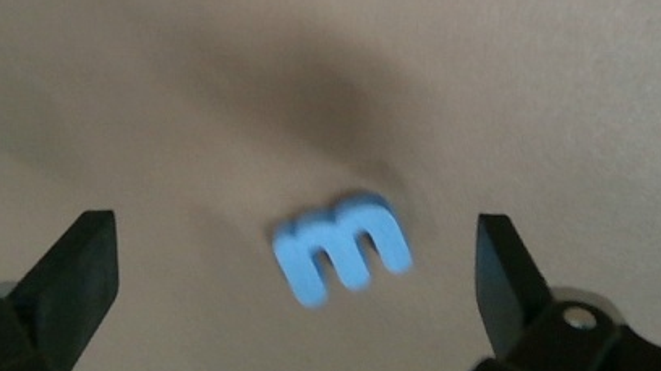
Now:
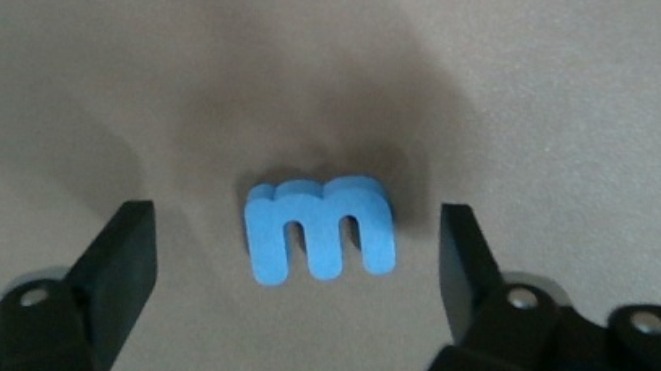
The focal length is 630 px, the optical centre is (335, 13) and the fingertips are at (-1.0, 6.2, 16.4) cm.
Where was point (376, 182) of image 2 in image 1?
[376, 195]
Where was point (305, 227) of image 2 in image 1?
[327, 249]
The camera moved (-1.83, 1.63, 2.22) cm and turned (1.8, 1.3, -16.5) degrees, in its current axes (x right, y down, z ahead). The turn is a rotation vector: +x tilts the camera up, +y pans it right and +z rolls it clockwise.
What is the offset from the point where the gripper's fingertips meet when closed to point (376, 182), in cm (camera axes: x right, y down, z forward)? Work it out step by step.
In image 1: (376, 195)
Lens distortion: small
Without the rotation = (376, 195) rotated by (-1.8, -1.3, 16.5) degrees = (305, 218)
Disparity in x = 305 - 376 = -71 px
Pixels from centre = 305 - 335 = -30 px
Depth = (focal length * move right - pixels from centre * move ahead) / disparity = (630 * (-1.83) - (-30) * 2.22) / (-71) = (-1152.9 - (-66.6)) / (-71) = -1086.3 / (-71) = 15.3 cm
Right of the camera = (x - centre x) * depth / focal length = (376 - 335) * 15.3 / 630 = 1.0 cm
Down from the camera = (y - centre y) * depth / focal length = (182 - 13) * 15.3 / 630 = 4.1 cm
From the fingertips = (right, down, depth) - fingertips = (1.0, 4.1, 15.3) - (-1.0, 6.2, 16.4) = (2.0, -2.1, -1.1) cm
Would the fingertips close on that exact spot? no
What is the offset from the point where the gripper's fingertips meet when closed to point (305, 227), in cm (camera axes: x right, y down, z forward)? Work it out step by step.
In image 1: (327, 249)
Lens distortion: small
Without the rotation = (327, 249) rotated by (-1.8, -1.3, 16.5) degrees = (242, 258)
Disparity in x = 242 - 305 = -63 px
Pixels from centre = 242 - 335 = -93 px
Depth = (focal length * move right - pixels from centre * move ahead) / disparity = (630 * (-1.83) - (-93) * 2.22) / (-63) = (-1152.9 - (-206.46)) / (-63) = -946.44 / (-63) = 15.0 cm
Right of the camera = (x - centre x) * depth / focal length = (305 - 335) * 15.0 / 630 = -0.7 cm
Down from the camera = (y - centre y) * depth / focal length = (227 - 13) * 15.0 / 630 = 5.1 cm
From the fingertips = (right, down, depth) - fingertips = (-0.7, 5.1, 15.0) - (-1.0, 6.2, 16.4) = (0.3, -1.1, -1.4) cm
Would the fingertips close on that exact spot? maybe
